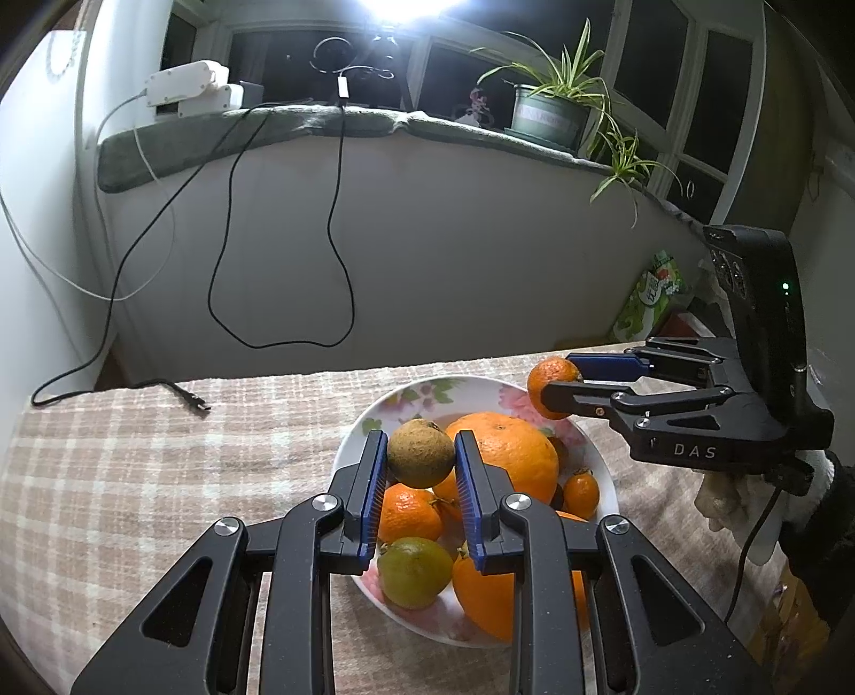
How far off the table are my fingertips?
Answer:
About 8.3cm
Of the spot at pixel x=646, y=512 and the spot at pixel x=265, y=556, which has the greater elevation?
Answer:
The spot at pixel x=265, y=556
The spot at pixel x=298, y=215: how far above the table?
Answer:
About 4.6cm
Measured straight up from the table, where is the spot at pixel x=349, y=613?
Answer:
About 0.0cm
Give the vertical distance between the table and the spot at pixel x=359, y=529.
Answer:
About 11.1cm
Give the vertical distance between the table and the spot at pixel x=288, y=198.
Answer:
About 7.1cm
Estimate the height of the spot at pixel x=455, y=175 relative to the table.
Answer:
About 11.9cm
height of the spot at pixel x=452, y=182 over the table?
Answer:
About 10.7cm
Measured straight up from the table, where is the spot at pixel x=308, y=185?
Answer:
About 9.0cm
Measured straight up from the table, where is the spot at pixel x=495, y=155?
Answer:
About 16.3cm
